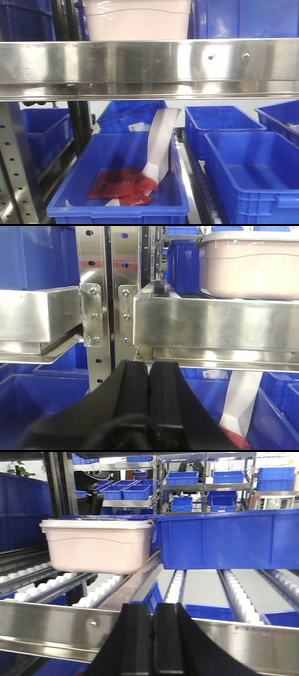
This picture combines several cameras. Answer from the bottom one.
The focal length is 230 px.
**Question:** Width across the white bin located at [98, 545], please. Give it in millimeters. Reply in plain English.
**Answer:** Around 154 millimetres, I'd say.

**Question:** Okay, and how long is the white bin located at [98, 545] in millimeters? Reply in plain English.
**Answer:** I'd say 295 millimetres.

**Question:** Length of the straight line joining the shelf rail located at [56, 627] and the white bin located at [98, 545] in millimeters? Reply in plain English.
**Answer:** It comes to 290 millimetres.

